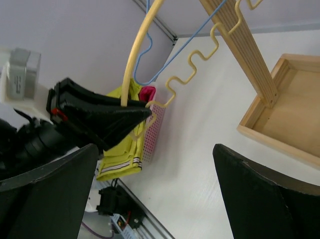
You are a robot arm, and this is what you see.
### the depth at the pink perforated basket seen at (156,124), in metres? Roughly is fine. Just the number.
0.75

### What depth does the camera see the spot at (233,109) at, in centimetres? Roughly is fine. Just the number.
60

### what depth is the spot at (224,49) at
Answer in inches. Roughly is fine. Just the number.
28

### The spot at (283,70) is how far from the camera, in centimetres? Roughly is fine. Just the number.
51

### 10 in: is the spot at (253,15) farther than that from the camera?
yes

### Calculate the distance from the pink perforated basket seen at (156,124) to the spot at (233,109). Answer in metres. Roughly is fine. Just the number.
0.29

